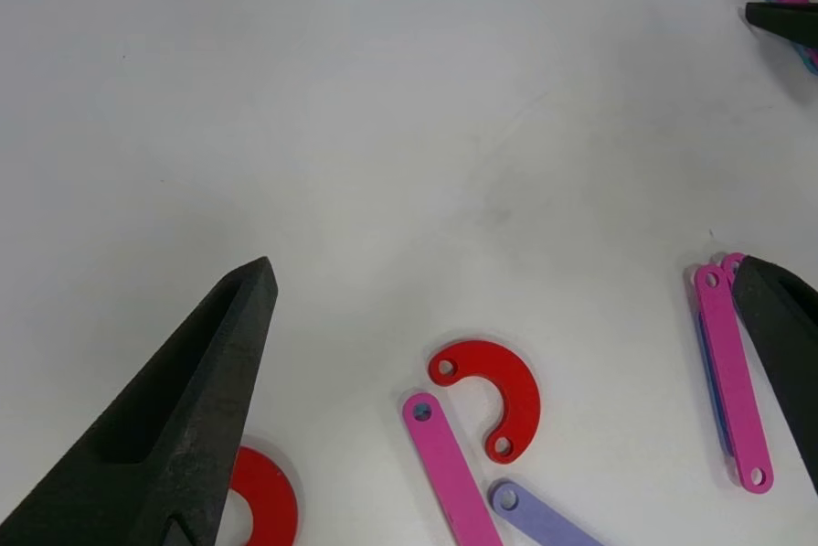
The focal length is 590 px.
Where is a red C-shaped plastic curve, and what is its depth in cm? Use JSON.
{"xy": [261, 484], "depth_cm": 28.0}
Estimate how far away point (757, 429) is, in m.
0.329
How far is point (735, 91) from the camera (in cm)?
38.7
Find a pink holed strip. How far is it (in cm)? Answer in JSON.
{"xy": [712, 278], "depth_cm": 34.6}
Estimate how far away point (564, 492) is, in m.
0.313
